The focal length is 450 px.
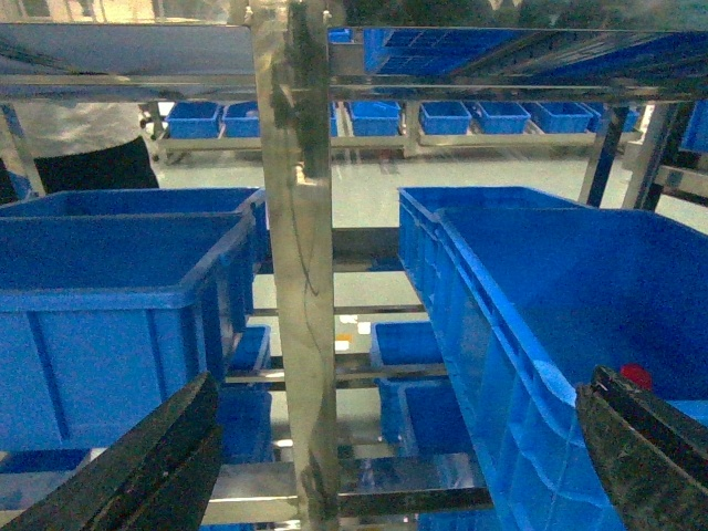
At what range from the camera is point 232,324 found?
1.925ft

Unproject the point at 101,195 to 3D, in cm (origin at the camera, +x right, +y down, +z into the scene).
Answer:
(-59.3, -18.3, 100.8)

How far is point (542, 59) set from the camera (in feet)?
1.28

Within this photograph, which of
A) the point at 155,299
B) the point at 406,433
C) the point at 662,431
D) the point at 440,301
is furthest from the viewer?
the point at 406,433

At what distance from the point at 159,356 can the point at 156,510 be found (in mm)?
374

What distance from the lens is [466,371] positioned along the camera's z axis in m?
0.49

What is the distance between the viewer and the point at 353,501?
41.0 centimetres

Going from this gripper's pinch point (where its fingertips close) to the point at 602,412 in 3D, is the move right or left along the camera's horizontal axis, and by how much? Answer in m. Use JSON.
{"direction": "right", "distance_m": 0.040}

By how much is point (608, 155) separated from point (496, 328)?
849 mm

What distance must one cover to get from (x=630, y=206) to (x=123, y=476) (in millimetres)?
1219

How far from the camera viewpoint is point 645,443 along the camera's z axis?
77mm

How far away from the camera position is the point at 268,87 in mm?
227

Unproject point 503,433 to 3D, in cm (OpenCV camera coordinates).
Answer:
(11.5, 12.9, 36.5)

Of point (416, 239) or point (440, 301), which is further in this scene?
point (416, 239)

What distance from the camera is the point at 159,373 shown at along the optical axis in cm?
42.0

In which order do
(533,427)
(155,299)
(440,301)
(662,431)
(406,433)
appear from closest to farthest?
(662,431), (533,427), (155,299), (440,301), (406,433)

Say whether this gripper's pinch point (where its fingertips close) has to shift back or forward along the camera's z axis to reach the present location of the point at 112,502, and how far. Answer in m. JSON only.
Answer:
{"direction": "back", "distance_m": 0.033}

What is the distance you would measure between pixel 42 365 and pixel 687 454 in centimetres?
47.8

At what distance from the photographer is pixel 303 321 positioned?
30.4 cm

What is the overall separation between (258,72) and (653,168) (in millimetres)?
1049

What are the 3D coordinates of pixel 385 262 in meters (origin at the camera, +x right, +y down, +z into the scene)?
(0.055, -0.033, 1.123)

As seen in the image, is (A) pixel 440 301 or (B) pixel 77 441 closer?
(B) pixel 77 441

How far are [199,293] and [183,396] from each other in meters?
0.35

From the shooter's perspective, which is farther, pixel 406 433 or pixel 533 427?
pixel 406 433

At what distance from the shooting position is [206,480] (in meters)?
0.09

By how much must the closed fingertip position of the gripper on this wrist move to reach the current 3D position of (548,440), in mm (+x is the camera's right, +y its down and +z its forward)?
(111, 85, 189)

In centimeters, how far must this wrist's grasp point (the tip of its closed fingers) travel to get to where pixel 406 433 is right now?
77.1
